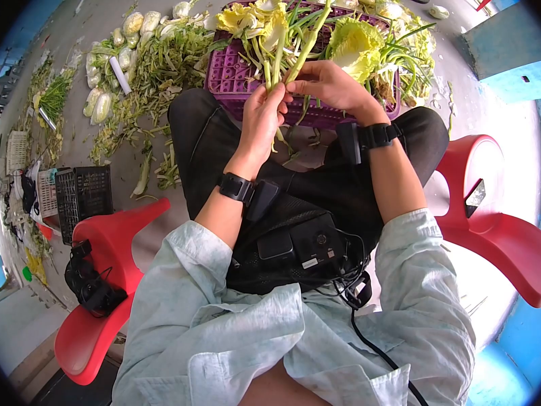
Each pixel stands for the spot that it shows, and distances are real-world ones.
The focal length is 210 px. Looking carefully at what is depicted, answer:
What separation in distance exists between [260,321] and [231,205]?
188 millimetres

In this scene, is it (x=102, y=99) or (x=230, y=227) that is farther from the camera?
(x=102, y=99)

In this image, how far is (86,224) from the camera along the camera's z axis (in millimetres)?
630

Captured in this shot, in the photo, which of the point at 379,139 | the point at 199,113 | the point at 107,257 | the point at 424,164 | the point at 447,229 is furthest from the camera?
the point at 107,257

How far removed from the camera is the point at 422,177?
1.062ft

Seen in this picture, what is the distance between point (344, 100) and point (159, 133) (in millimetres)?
988

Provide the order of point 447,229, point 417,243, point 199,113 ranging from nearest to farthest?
point 417,243 → point 199,113 → point 447,229

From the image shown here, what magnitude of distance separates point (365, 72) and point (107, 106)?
136.2 centimetres

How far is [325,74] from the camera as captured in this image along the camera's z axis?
0.27 meters

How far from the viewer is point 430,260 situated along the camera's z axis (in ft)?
0.75

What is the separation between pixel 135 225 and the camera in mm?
712

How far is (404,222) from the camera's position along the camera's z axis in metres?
0.28

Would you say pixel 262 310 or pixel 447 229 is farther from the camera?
pixel 447 229

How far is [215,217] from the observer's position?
1.047 feet

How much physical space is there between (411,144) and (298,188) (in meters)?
0.24

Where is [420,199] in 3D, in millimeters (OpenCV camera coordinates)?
(239, -8, 270)

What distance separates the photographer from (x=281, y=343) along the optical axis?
6.80 inches

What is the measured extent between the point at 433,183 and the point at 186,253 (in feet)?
3.85

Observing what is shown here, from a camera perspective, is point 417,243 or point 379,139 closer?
point 417,243

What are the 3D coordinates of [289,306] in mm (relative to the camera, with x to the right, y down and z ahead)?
(20, 113, 209)

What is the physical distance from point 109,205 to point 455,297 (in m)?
1.49

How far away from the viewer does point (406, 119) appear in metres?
0.34

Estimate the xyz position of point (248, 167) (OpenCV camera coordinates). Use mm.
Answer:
(-35, -55, 318)
